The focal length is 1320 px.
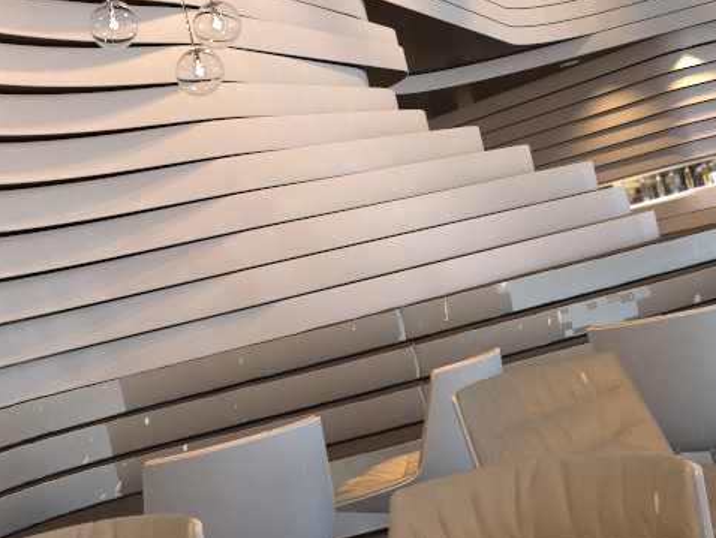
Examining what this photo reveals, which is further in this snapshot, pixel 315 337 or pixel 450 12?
pixel 450 12

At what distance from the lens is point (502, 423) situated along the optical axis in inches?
143

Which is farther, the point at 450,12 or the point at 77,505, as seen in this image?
the point at 450,12

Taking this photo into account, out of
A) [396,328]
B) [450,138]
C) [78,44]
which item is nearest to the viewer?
[78,44]

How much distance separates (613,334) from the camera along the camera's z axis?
179 inches

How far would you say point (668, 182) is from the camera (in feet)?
49.0

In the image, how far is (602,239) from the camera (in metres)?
7.46

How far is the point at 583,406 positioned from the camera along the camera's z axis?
3.73m

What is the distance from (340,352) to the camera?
20.9 feet

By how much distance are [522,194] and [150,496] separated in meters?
4.28

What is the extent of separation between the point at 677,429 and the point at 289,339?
2269 millimetres

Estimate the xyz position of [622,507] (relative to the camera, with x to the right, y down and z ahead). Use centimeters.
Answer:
(40, 37, 207)

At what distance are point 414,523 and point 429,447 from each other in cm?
219

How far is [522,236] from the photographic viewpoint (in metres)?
7.30

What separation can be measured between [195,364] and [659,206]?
951 cm

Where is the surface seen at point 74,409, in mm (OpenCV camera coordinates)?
(-1278, 635, 5844)

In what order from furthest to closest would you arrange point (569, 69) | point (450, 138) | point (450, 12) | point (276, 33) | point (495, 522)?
point (569, 69)
point (450, 12)
point (450, 138)
point (276, 33)
point (495, 522)

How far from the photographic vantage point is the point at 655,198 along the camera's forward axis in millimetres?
15076

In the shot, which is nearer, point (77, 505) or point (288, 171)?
point (77, 505)

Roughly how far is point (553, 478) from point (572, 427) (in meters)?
1.55

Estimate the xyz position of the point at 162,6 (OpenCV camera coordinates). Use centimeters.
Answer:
(-91, -121, 612)

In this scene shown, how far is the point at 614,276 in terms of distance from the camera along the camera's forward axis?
7.06 metres

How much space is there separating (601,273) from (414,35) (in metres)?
4.49
